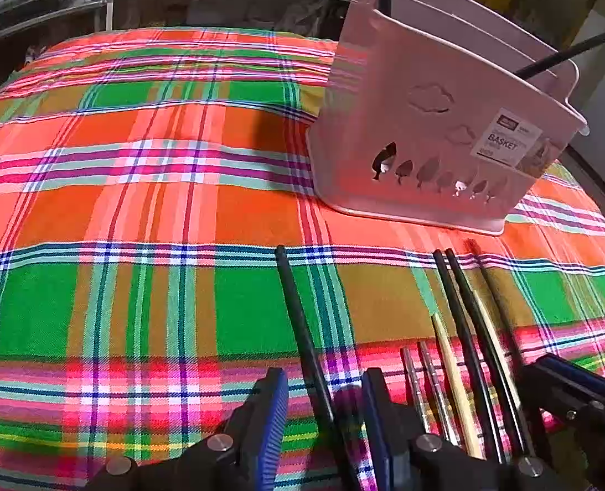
Taking depth into account, point <562, 351> and the lone black chopstick at <295, 302> are 0.172 m apart.
The image puts point <332, 395> at a depth of 0.122 m.
The distance from point <330, 95> to the table at <109, 179> is 0.141 m.
Between point <211, 59> and the lone black chopstick at <295, 302>, the one more in the foreground is the lone black chopstick at <295, 302>.
Point <510, 106> lies at a distance from point <332, 395> of about 0.164 m.
Looking through the camera, the table at <109, 179> is about 0.166 m away.
The camera depth at point <330, 95> is 0.203 m.
Between point <84, 371> and point <560, 359>, the one lying at greater depth is point <560, 359>.
